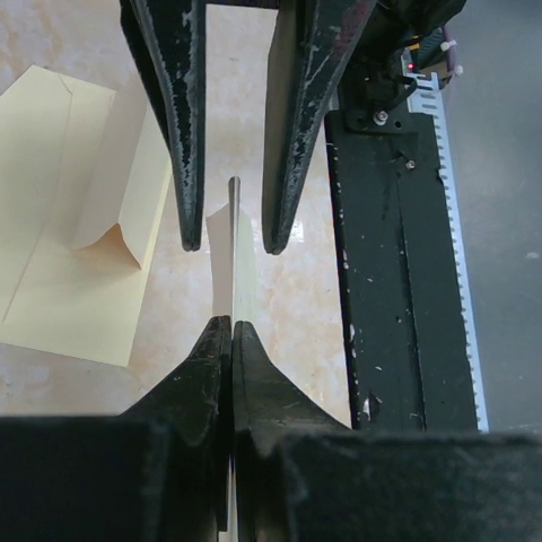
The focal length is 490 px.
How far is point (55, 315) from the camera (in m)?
0.36
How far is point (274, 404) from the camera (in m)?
0.08
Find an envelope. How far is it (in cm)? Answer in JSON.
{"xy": [51, 175], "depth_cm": 37.9}
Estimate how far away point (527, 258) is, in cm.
48.7
